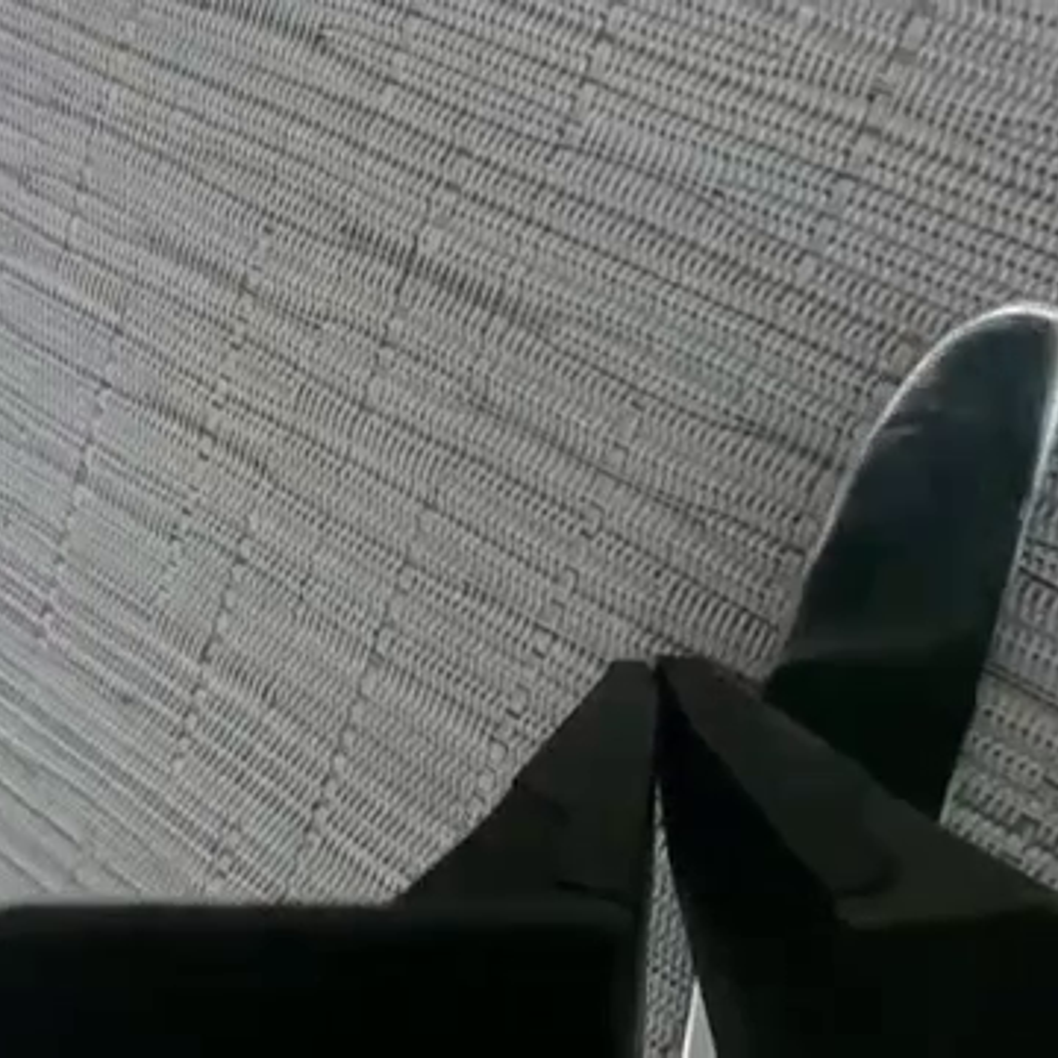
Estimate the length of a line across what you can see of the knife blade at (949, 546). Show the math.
Physical size ≈ 1.8 cm
Opposite edges: (834, 507), (1012, 568)
Apparent size = √((1012 - 834)² + (568 - 507)²) = 188 px
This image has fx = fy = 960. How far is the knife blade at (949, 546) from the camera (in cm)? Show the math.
Distance from the camera = focal length · physical size / apparent size = 960 · 1.8 / 188 = 9.2 cm
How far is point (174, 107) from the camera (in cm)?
12.6
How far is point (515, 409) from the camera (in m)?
0.112
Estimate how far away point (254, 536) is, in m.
0.128
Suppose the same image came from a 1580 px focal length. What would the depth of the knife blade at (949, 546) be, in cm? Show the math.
Distance from the camera = focal length · physical size / apparent size = 1580 · 1.8 / 188 = 15.1 cm
